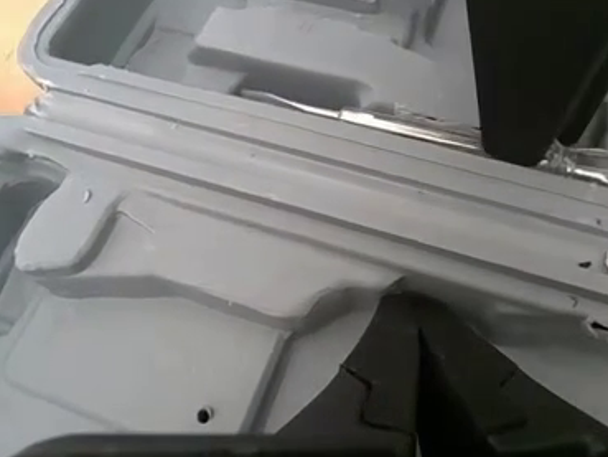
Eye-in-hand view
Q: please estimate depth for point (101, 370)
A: Close to 105mm.
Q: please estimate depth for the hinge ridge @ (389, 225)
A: Close to 94mm.
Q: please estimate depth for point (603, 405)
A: Close to 88mm.
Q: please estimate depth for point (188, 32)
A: Close to 133mm.
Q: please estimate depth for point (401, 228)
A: Close to 93mm.
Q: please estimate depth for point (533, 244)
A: Close to 88mm.
